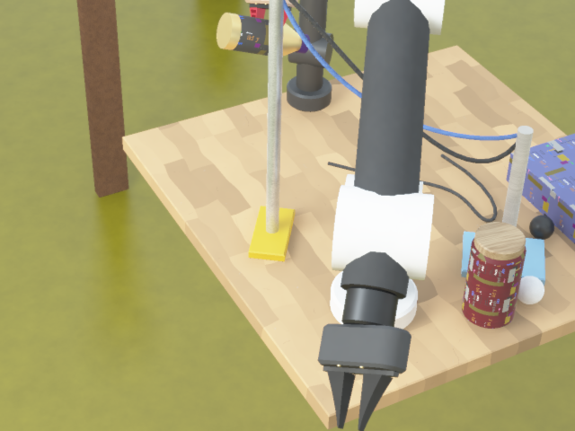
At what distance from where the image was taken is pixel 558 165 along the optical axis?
2036 mm

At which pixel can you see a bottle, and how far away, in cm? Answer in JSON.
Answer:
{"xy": [254, 35], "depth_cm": 182.7}

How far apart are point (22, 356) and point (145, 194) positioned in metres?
0.662

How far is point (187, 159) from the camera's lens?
6.967ft

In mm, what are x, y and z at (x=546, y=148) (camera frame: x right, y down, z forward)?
(438, -113, 2073)

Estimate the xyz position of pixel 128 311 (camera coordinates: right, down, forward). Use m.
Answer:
(-0.385, 0.232, 2.978)

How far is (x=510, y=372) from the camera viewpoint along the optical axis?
2847 millimetres

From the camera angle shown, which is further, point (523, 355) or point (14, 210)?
point (14, 210)

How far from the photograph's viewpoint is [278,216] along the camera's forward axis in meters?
1.933

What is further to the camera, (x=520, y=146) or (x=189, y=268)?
(x=189, y=268)

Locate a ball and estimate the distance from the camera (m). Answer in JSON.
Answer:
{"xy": [530, 290], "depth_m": 1.826}

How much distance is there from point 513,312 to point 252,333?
1.203m

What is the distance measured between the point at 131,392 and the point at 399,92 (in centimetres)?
152.4

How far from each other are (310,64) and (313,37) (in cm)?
5.3

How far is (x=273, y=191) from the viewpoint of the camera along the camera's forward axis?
1.895m

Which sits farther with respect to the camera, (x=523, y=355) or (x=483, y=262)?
(x=523, y=355)

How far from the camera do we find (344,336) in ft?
4.516

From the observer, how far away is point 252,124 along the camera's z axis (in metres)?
2.211

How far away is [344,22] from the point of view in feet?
13.415
